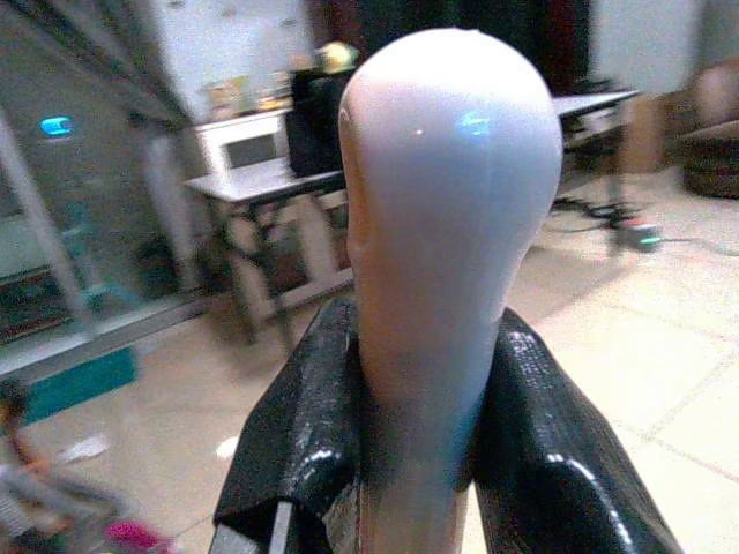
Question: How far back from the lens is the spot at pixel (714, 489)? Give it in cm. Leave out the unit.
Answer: 89.0

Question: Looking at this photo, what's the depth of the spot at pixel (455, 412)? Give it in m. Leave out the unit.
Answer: 0.068

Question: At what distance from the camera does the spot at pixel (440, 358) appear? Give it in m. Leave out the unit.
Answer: 0.063

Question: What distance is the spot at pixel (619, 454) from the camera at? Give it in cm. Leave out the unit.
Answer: 6.0

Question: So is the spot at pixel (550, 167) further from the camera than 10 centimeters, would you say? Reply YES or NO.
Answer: NO

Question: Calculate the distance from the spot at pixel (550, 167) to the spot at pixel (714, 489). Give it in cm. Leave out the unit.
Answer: 111.5

